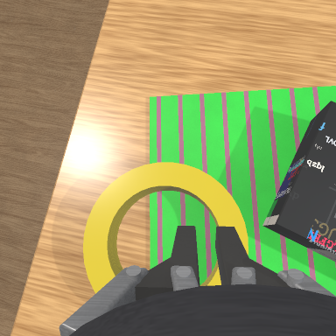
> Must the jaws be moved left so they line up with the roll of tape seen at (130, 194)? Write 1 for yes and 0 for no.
1
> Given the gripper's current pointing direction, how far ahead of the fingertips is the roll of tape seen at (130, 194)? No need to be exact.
0.08 meters
